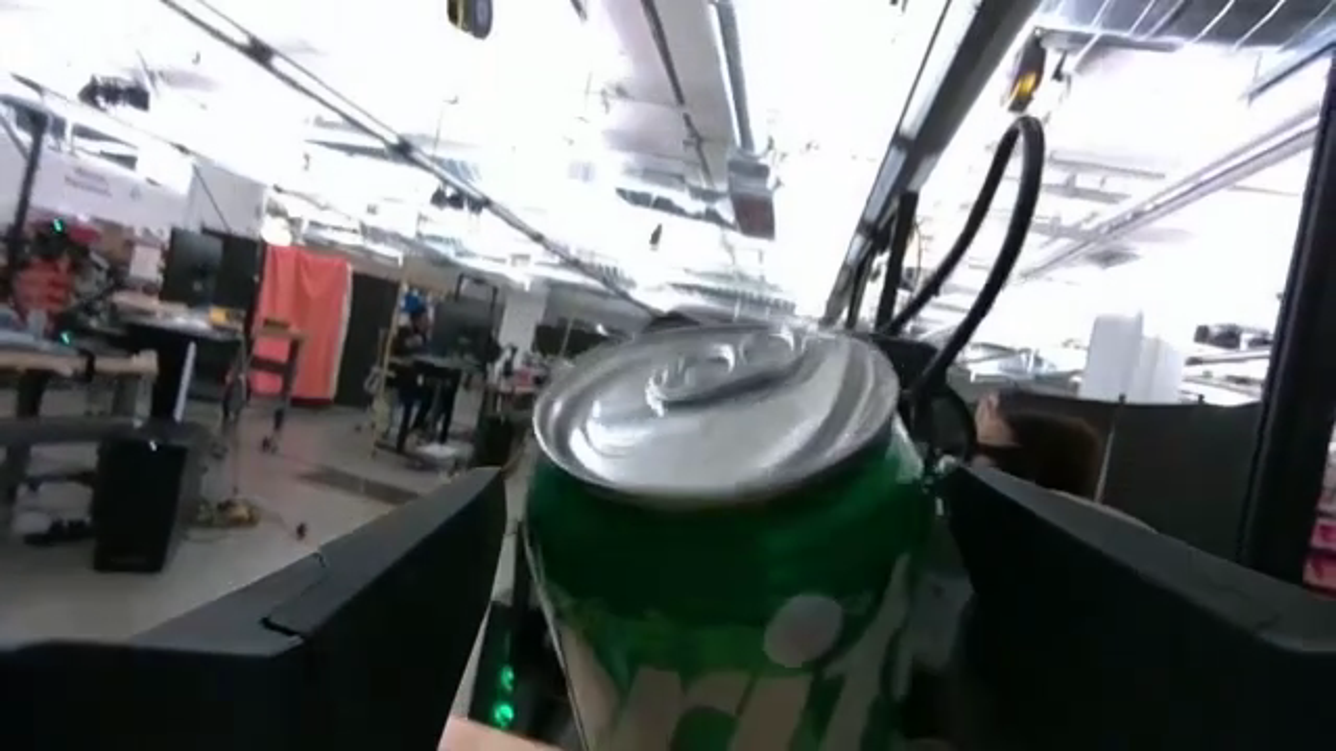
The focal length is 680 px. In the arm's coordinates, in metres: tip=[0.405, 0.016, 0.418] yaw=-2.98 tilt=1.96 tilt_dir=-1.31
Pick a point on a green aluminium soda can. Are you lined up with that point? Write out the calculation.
Green aluminium soda can: at (731, 501)
Spot straight below the gripper: (734, 498)
Gap right in the picture ≈ -0.002 m
Gap up in the picture ≈ -0.019 m
Picture right, in the arm's axes = (cos(yaw), sin(yaw)) = (cos(-2.98), sin(-2.98)) = (-0.987, -0.161)
Picture up, in the arm's axes = (-sin(yaw), cos(yaw)) = (0.161, -0.987)
Move = gap right × picture right + gap up × picture up = -0.002 × (-0.987, -0.161) + (-0.019) × (0.161, -0.987) = (-0.001, 0.019) m
Target = tip + move = (0.405, 0.016) + (-0.001, 0.019) = (0.404, 0.035) m
Distance to move = √((-0.001)² + 0.019²) = 0.019 m
Lined up (within 0.02 m)? 0.019 < 0.02, so yes
